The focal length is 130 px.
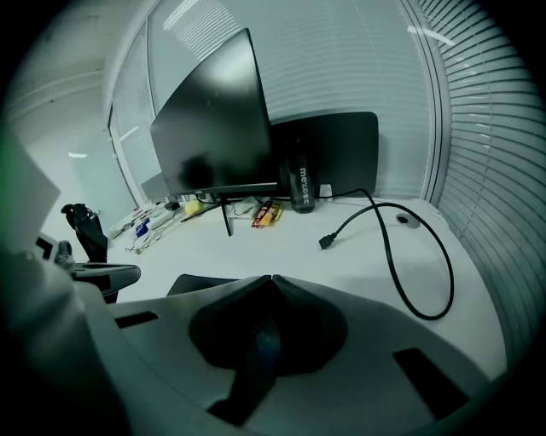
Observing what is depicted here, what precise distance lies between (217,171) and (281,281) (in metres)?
0.318

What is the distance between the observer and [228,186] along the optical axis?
320 mm

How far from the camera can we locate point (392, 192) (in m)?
0.331

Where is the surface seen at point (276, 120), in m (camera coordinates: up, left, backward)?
(0.316, -0.008, -0.365)

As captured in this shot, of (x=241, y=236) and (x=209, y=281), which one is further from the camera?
(x=241, y=236)

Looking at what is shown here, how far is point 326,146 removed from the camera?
0.307m

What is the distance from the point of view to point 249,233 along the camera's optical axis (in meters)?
0.329

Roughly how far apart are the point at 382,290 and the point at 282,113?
1.650 ft

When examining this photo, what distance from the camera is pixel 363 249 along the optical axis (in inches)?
8.35

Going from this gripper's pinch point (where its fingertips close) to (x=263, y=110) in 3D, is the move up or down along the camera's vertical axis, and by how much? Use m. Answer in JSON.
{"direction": "up", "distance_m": 0.245}

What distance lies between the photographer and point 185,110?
0.254 m

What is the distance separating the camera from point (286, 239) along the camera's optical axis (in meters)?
0.283

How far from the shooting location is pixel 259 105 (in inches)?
7.39

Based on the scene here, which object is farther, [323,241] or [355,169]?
[355,169]

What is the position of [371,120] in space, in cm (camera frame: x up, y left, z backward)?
(23.5, -23.7, -22.5)

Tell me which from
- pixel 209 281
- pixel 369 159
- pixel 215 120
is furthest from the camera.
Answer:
pixel 369 159

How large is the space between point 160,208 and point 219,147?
2.949 feet

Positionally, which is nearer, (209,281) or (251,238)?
(209,281)

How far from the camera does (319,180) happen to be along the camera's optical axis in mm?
366

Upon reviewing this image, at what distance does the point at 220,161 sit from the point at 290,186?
190 millimetres

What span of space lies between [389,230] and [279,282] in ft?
0.945

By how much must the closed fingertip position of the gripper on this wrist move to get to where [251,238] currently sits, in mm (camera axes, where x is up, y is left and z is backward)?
(0, 50, -206)

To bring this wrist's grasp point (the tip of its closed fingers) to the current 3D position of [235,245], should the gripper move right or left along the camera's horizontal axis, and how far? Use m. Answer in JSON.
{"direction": "left", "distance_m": 0.086}

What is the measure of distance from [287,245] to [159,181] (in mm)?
1068

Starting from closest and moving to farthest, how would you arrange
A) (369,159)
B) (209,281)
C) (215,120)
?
(209,281) < (215,120) < (369,159)

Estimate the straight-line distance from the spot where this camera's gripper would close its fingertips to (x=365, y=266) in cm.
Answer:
18.2

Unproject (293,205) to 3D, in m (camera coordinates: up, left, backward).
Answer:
(0.031, -0.056, -0.361)
